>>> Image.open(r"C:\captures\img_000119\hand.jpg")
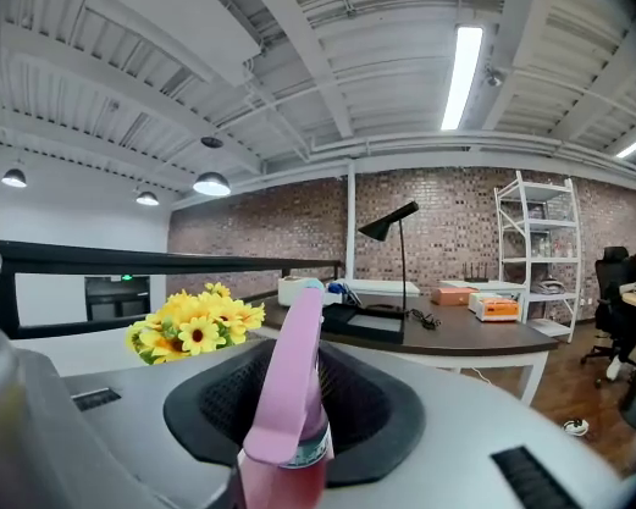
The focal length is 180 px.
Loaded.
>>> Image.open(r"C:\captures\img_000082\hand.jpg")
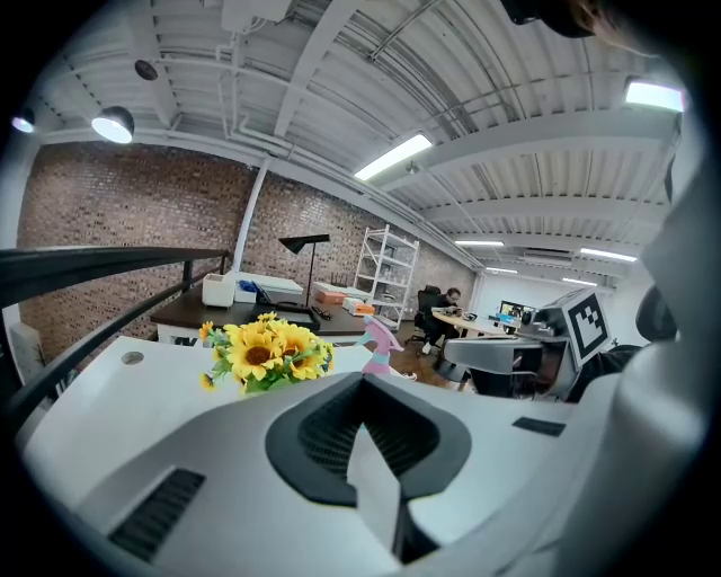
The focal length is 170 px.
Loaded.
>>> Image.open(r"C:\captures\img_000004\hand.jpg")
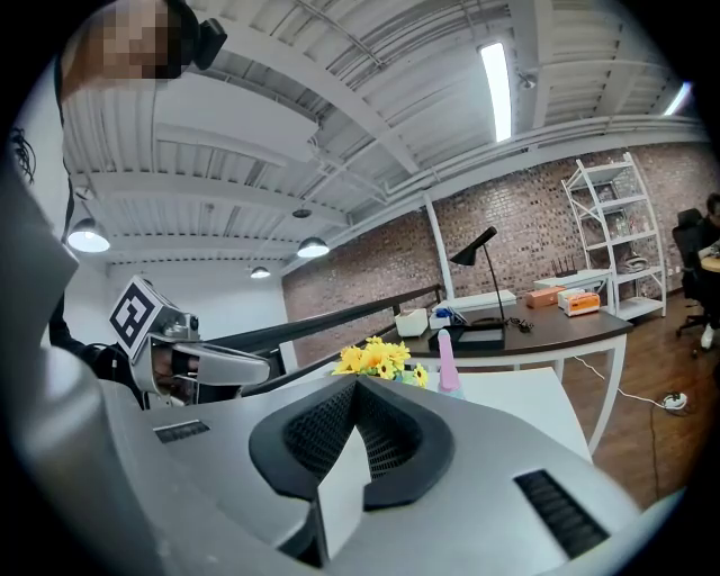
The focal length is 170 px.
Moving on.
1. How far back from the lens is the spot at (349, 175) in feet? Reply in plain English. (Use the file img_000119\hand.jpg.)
9.4 feet from the camera.
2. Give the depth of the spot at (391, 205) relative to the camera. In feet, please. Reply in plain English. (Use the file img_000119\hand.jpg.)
9.0 feet.
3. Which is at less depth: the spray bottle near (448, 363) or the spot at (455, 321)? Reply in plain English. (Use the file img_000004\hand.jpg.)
The spray bottle near (448, 363), by the look of it.
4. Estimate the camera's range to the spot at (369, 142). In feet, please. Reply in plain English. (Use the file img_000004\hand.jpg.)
6.3 feet, roughly.
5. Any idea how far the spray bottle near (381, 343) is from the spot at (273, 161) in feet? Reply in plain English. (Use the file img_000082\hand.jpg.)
My estimate is 11.1 feet.
